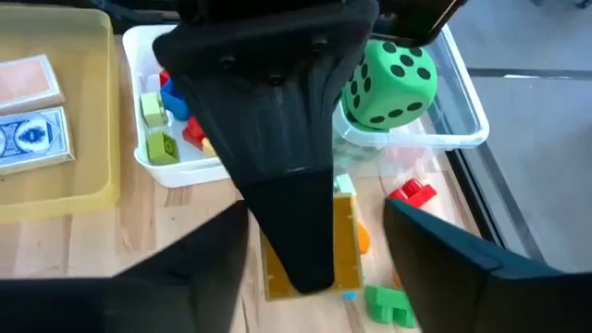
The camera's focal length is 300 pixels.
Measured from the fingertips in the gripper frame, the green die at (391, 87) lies 9 cm right, 2 cm up and 23 cm forward.
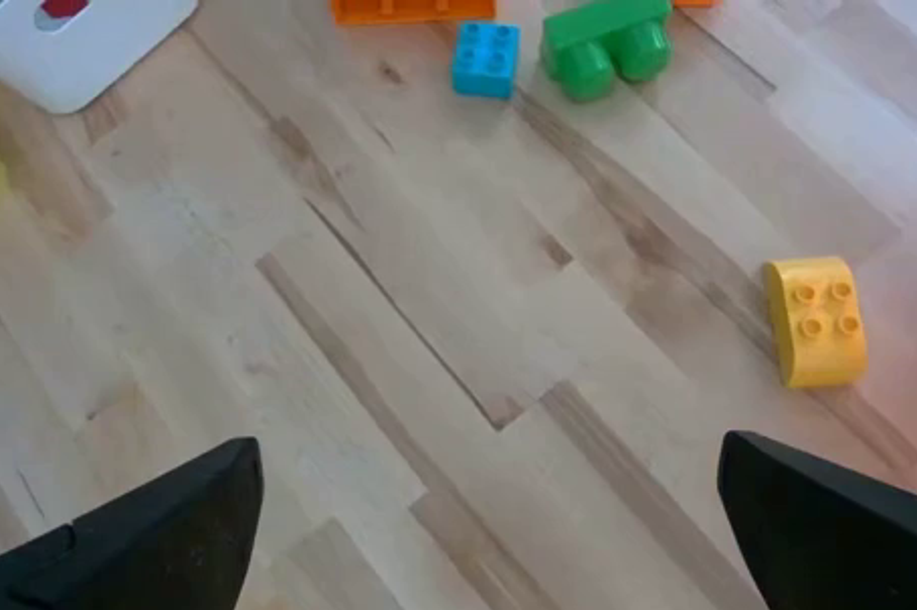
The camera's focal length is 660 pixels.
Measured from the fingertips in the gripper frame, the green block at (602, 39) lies 7 cm right, 9 cm up and 28 cm forward.
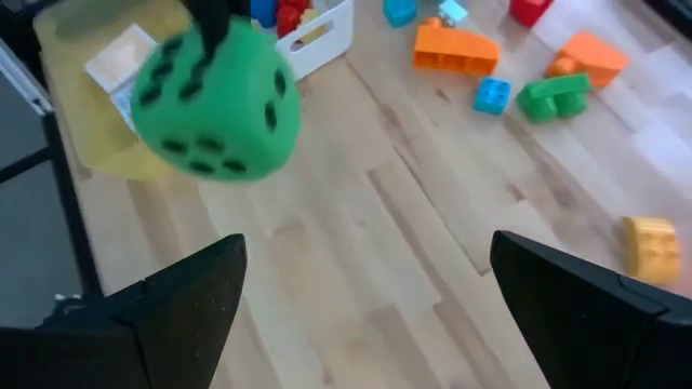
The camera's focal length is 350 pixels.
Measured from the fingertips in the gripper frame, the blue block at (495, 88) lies 16 cm right, 3 cm up and 31 cm forward.
